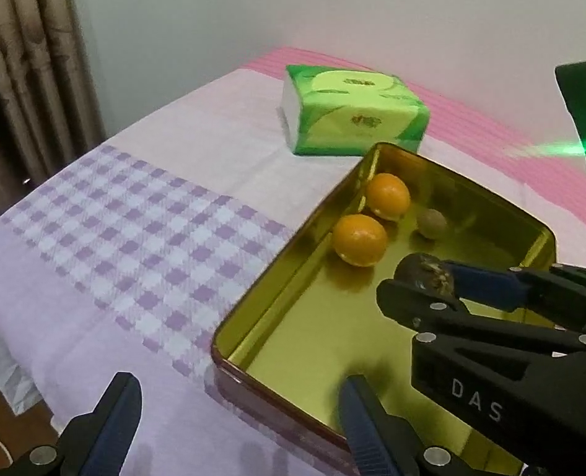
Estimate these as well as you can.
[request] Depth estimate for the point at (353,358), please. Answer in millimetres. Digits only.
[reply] 230
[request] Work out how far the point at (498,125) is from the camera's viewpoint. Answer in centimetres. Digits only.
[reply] 49.4
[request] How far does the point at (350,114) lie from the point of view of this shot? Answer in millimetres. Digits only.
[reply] 344
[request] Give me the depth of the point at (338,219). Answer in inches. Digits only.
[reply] 11.6
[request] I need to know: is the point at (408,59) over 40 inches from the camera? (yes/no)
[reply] No.
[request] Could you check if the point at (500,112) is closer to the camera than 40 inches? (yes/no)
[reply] Yes.
